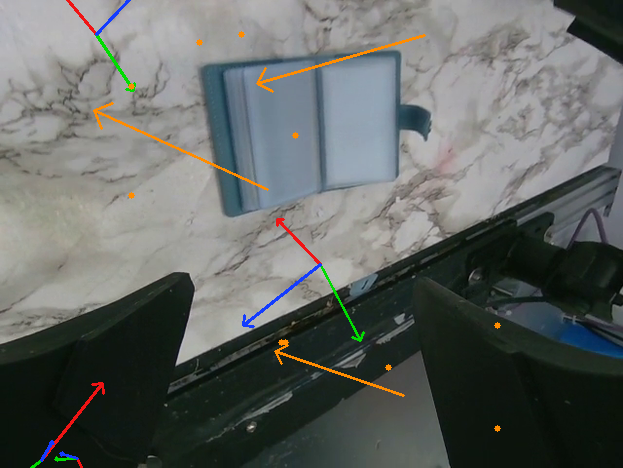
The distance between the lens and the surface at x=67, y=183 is 22.1 centimeters.
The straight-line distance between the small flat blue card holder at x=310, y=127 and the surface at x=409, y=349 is 33.0 centimeters.
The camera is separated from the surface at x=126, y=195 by 24.1 centimeters.
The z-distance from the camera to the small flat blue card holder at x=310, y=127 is 28.1 centimeters.
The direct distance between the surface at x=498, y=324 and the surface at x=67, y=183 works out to 23.5 centimeters.
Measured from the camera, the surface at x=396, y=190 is 37.7 centimeters away.
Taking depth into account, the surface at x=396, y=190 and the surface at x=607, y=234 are 58.0 centimeters apart.
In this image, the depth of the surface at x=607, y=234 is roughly 71.2 centimeters.
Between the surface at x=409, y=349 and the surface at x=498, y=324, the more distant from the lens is the surface at x=409, y=349.
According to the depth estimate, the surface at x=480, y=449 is 8.7 centimeters from the camera.
